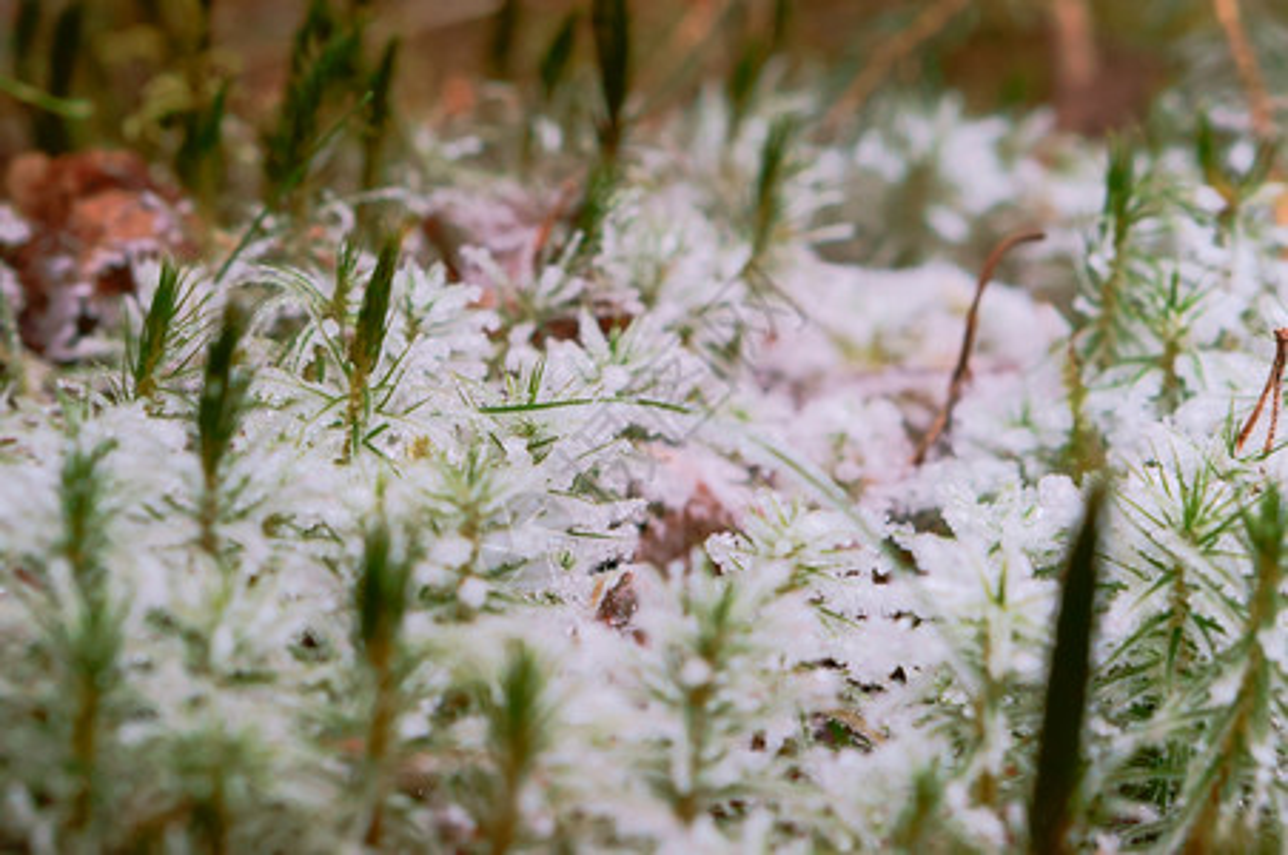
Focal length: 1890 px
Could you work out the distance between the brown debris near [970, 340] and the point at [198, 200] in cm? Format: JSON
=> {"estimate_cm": 12.5}
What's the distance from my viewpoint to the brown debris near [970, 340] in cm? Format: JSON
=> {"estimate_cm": 28.2}
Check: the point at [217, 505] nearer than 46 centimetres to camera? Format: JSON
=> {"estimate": true}
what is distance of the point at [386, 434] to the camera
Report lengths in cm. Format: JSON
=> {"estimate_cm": 24.1}
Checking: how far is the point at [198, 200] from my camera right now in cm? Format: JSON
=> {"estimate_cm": 30.5}
